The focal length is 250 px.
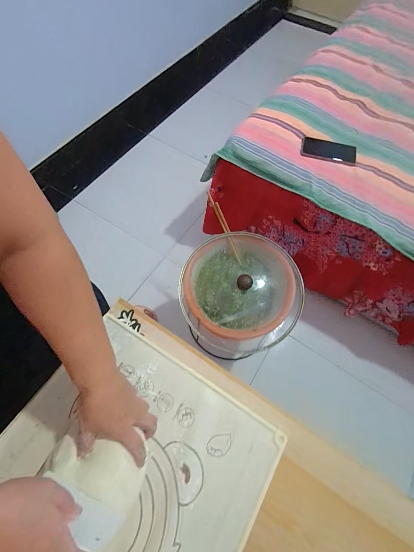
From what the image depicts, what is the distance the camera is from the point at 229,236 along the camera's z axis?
70.6cm

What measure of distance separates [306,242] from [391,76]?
27.17 inches

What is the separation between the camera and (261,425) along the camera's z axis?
0.43m

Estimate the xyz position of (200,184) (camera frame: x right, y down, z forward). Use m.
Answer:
(-0.037, -0.529, 1.403)

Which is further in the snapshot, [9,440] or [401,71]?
[401,71]

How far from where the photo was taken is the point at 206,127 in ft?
5.31

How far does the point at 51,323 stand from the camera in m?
0.28

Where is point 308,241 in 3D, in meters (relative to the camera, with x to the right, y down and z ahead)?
(0.352, -0.120, 0.838)

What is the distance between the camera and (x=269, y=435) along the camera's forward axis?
0.42 metres

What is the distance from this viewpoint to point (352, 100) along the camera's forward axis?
80.2 cm

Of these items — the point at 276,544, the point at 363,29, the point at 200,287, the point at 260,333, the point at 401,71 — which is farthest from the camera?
the point at 363,29

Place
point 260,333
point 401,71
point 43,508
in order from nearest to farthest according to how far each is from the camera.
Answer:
1. point 43,508
2. point 260,333
3. point 401,71

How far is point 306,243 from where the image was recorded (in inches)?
33.43

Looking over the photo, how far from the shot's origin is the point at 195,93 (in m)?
1.57

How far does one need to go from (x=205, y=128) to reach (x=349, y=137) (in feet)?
3.71

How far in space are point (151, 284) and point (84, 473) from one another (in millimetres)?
850

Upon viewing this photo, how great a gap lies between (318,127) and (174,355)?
0.80 metres

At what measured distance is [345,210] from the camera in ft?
2.19

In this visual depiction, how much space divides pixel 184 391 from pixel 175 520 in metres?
0.17

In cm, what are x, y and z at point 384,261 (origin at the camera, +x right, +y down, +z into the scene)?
(53.1, -4.5, 72.1)

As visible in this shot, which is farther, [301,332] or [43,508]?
[301,332]

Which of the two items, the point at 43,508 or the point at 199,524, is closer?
the point at 43,508

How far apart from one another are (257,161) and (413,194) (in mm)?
446
